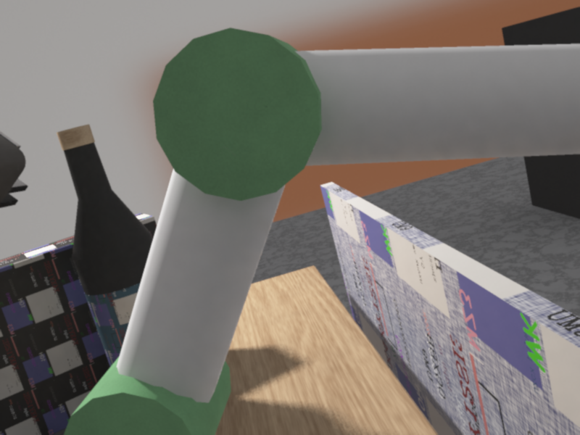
Operator: depth of pixel [119, 333]
[millimeters]
Robot: 548
Operator: depth check: pixel [155, 341] vs pixel [367, 261], which is farther
Robot: pixel [367, 261]
Operator: Could you tell me how far apart pixel [68, 146] and pixel [59, 384] really are? [millimeters]
Robot: 263
Operator: How far do you reckon pixel [103, 266] is from pixel [155, 341]? [millimeters]
Robot: 314
Operator: What distance separates pixel [119, 333] from pixel [367, 261]? [millimeters]
Robot: 339
Operator: Camera distance of pixel [68, 146]? [millimeters]
Robot: 534
Operator: I want to know how far pixel [59, 384] is from the camera. [millimeters]
Robot: 627
